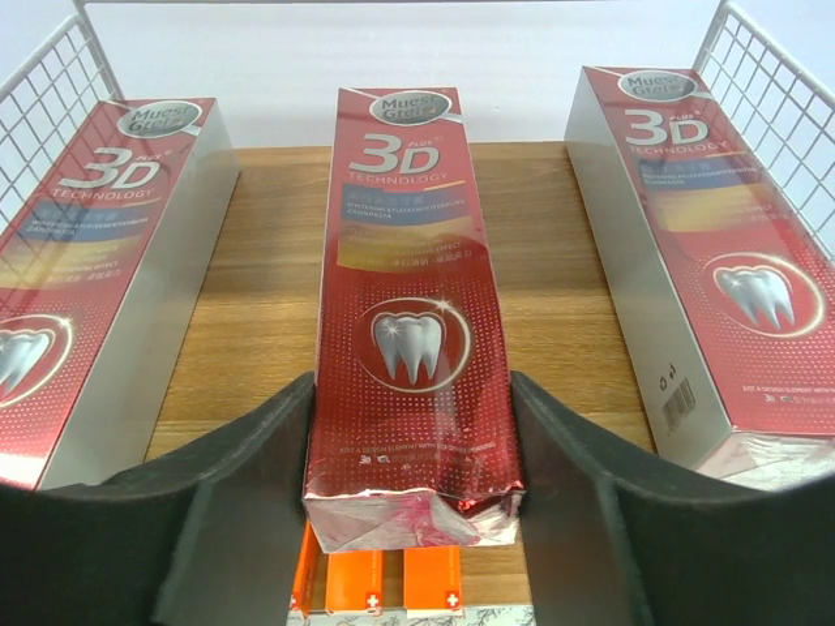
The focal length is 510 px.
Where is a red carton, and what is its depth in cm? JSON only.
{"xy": [412, 463], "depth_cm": 11.8}
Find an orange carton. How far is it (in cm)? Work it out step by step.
Position in the image: (431, 567)
Opposite edges: (405, 583), (460, 581)
Size in the image = sqrt((460 - 405)^2 + (583 - 581)^2) = 55 px
True size: about 3.5 cm
Distance from the camera = focal length * true size / size in the image = 510 * 3.5 / 55 = 32.5 cm
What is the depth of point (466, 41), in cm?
36.7
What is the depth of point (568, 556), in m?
0.09
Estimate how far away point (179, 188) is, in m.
0.20
